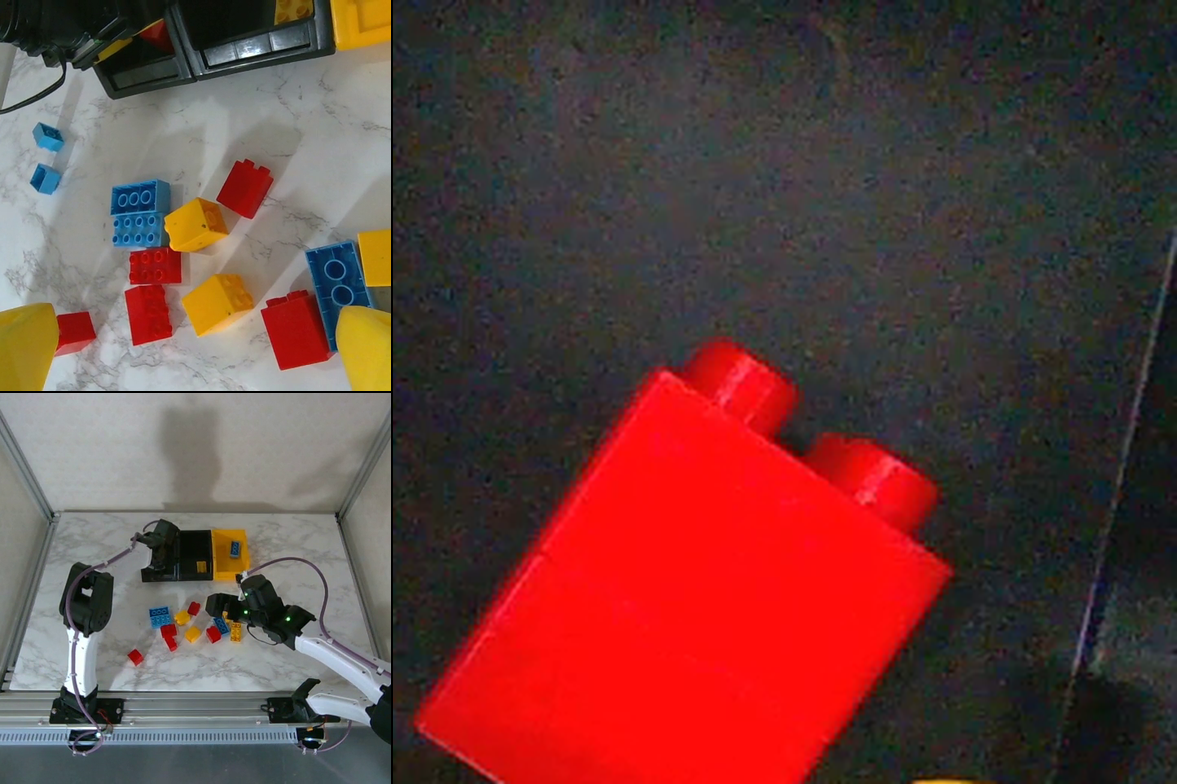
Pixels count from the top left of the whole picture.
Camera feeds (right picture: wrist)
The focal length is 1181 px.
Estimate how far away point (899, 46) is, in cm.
13.4
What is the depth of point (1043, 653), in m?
0.135
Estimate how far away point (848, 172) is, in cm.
13.4
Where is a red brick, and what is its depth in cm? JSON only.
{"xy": [685, 632], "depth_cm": 10.1}
